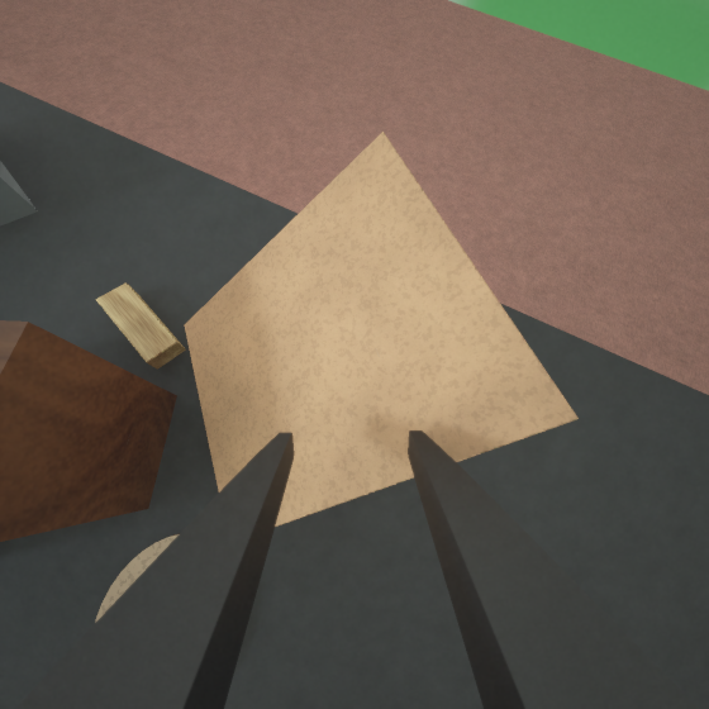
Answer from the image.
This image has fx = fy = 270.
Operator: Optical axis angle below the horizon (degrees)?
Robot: 66°
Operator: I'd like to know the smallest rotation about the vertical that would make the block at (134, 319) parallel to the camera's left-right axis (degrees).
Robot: 45°
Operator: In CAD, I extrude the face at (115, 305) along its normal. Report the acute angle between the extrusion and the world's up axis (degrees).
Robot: 0°
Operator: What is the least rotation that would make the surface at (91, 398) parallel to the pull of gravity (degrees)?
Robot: 0°
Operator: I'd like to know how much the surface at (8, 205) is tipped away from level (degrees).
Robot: 90°
